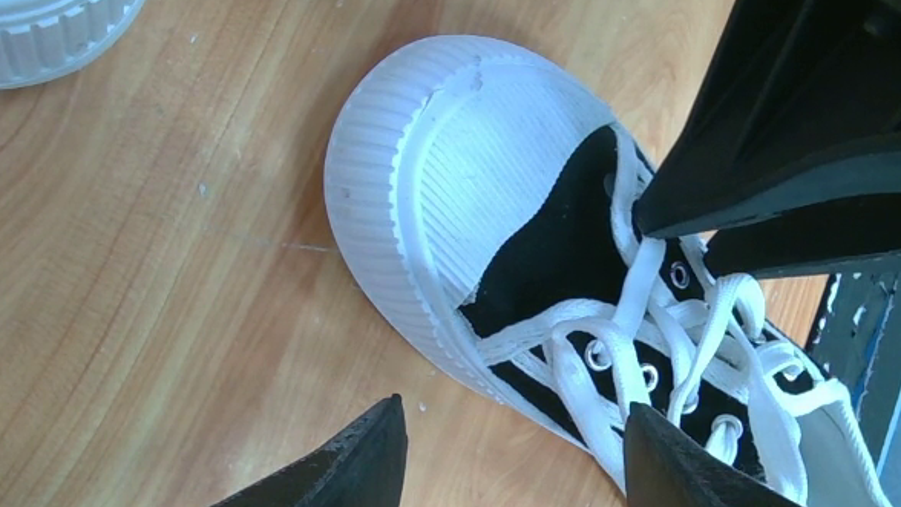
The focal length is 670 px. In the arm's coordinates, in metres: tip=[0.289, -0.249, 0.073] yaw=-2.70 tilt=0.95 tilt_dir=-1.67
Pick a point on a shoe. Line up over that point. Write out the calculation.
Shoe: pixel (488, 172)
Going straight down, the gripper lands at: (386, 371)
Gap right in the image ≈ 0.009 m
Gap up in the image ≈ 0.056 m
Image right, in the arm's axes = (cos(yaw), sin(yaw)) = (cos(-2.70), sin(-2.70)) = (-0.904, -0.427)
Image up, in the arm's axes = (-sin(yaw), cos(yaw)) = (0.427, -0.904)
Move = gap right × image right + gap up × image up = 0.009 × (-0.904, -0.427) + 0.056 × (0.427, -0.904) = (0.016, -0.054) m
New position = tip + move = (0.289, -0.249) + (0.016, -0.054) = (0.305, -0.303) m
Distance to move = √(0.016² + (-0.054)²) = 0.056 m
Already lined up (within 0.02 m)? 0.056 ≥ 0.02, so no
